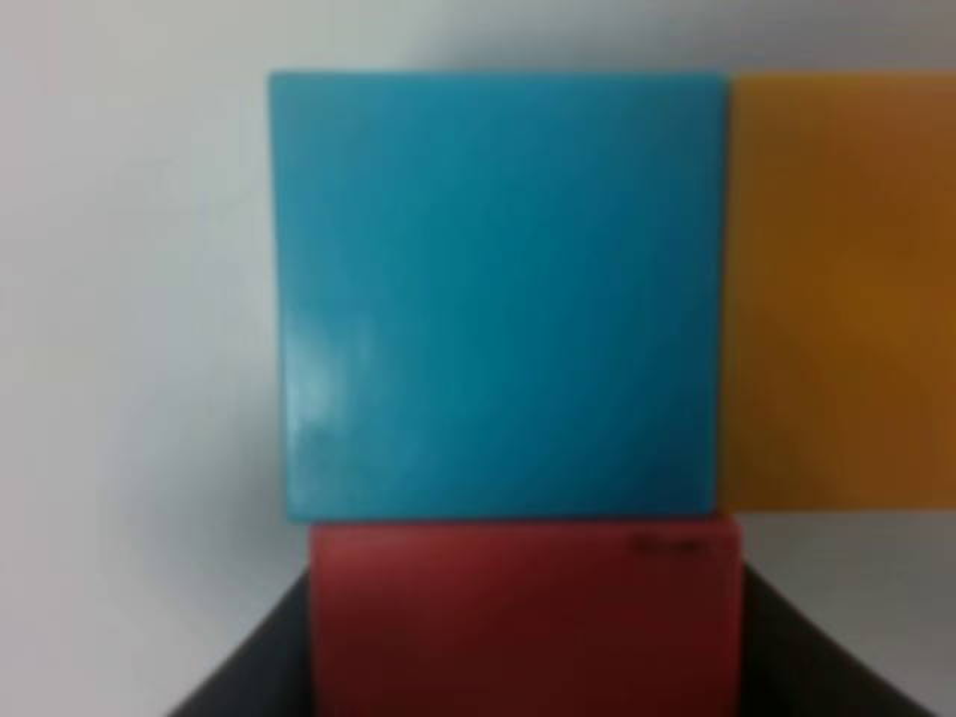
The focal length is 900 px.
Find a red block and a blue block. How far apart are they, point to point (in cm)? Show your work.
Red block: pixel (466, 619), depth ≈ 10.0 cm
Blue block: pixel (499, 239), depth ≈ 9.4 cm
Gap across the image ≈ 4.1 cm
Depth gap = 10.0 - 9.4 = 0.6 cm
Distance = sqrt(gap across the image^2 + depth gap^2) = sqrt(4.1^2 + 0.6^2) = 4.1 cm
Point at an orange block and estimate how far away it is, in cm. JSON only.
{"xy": [838, 418], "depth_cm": 10.3}
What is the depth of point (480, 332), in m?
0.096
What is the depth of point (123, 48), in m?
0.136
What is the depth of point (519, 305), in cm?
9.6
